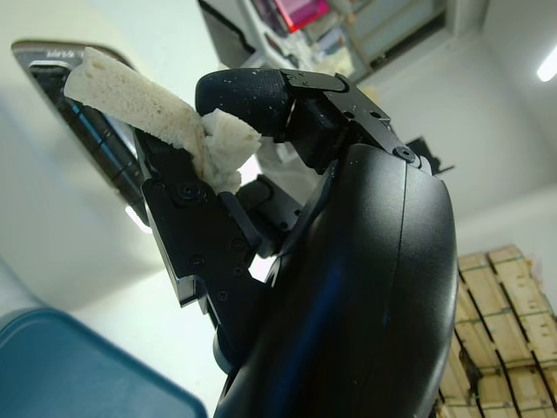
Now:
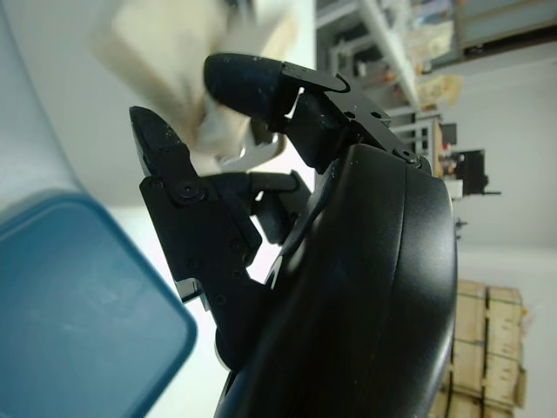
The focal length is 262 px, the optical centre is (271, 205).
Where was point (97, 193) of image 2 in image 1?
[59, 302]
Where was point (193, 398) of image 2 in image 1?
out of view
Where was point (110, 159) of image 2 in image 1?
[63, 265]
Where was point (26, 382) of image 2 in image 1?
out of view
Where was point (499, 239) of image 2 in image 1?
[475, 206]
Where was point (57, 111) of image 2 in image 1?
[1, 237]
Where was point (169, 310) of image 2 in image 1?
[168, 399]
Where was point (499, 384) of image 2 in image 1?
[544, 342]
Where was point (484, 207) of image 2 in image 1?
[448, 183]
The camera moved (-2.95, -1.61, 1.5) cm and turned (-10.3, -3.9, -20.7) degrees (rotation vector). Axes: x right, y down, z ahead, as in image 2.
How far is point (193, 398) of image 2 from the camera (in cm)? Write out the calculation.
In image 1: out of view, so can't triangulate
Estimated depth ≈ 34.7 cm
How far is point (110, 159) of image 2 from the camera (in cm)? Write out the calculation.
In image 1: (63, 265)
Lens distortion: small
With the camera's turn undone = (63, 265) rotated by (10.3, 3.9, 20.7) degrees = (91, 146)
Parallax in x = 91 - 110 = -19 px
Pixels from centre = 91 - 271 = -180 px
Depth = (focal length * move right - pixels from centre * move ahead) / parallax = (262 * (-2.95) - (-180) * 1.5) / (-19) = (-772.9 - (-270)) / (-19) = -502.9 / (-19) = 26.5 cm
